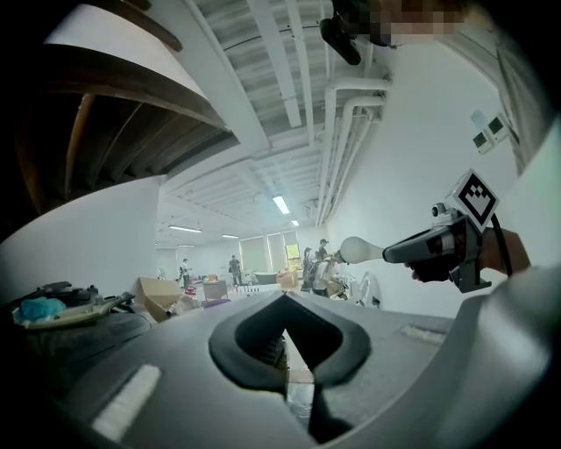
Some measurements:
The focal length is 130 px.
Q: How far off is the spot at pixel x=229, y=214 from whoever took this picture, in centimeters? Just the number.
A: 382.3
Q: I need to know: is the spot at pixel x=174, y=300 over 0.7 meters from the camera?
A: yes
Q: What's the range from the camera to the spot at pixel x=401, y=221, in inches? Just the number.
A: 36.0
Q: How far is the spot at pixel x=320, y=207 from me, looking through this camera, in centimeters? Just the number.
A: 328.4
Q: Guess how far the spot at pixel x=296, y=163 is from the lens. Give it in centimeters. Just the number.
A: 199.0
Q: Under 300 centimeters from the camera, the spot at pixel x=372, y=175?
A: yes
